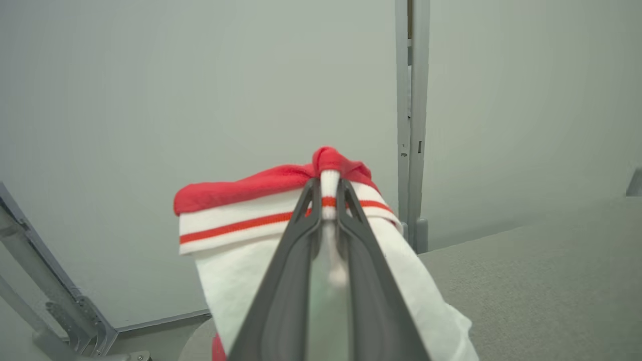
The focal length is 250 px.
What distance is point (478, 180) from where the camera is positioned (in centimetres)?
71.0

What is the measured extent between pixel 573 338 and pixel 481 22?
62.0cm

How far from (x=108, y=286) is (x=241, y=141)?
536 mm

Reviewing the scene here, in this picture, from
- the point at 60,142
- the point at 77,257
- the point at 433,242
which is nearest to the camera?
the point at 60,142

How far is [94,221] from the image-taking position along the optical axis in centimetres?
58.4

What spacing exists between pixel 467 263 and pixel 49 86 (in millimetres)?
911

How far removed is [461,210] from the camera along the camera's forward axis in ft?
2.447

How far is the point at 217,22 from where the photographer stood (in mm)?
499

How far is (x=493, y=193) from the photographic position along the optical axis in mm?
733

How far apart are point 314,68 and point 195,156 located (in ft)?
1.178

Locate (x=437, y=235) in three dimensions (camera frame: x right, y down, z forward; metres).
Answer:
(0.371, 0.200, 0.775)

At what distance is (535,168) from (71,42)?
1.182 metres

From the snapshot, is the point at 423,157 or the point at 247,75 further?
the point at 423,157

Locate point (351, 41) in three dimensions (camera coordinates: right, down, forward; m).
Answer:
(0.067, -0.292, 0.540)

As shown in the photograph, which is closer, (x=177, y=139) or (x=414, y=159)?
(x=177, y=139)

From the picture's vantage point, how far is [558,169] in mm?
723

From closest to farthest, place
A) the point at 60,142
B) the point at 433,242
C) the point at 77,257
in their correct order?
the point at 60,142
the point at 77,257
the point at 433,242

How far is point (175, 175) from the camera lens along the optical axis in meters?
0.614

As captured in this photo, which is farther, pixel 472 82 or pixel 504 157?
pixel 504 157

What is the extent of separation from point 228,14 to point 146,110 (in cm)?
28.5

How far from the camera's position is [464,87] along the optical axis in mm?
604

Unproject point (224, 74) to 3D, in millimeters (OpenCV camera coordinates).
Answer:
(-213, -218, 540)

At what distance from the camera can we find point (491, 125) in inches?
25.55
